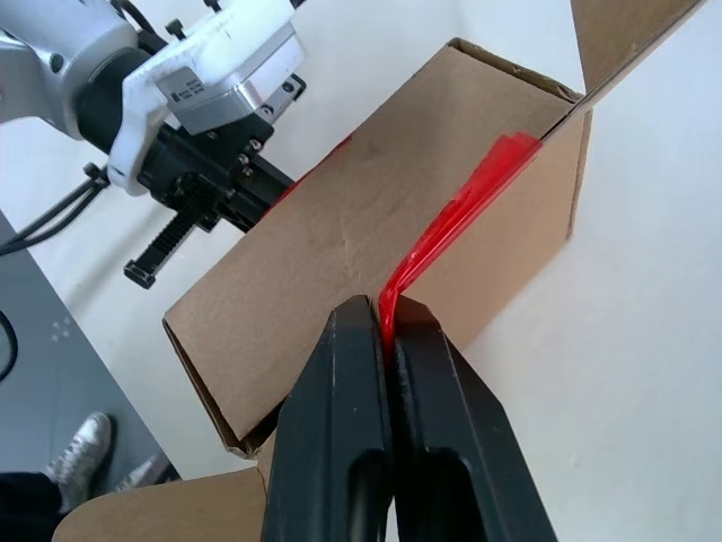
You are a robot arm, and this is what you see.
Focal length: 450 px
depth reading for the surface at x=193, y=117: 15.6cm
front-most of the red tape located at x=451, y=226, the surface at x=457, y=105: the red tape located at x=451, y=226
Distance (the red tape located at x=451, y=226, the surface at x=457, y=105): 7.1cm
